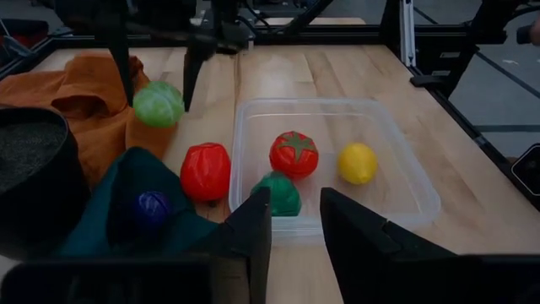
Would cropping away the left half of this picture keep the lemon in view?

yes

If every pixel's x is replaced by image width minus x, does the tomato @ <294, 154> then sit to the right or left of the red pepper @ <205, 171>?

left

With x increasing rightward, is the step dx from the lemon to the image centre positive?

no

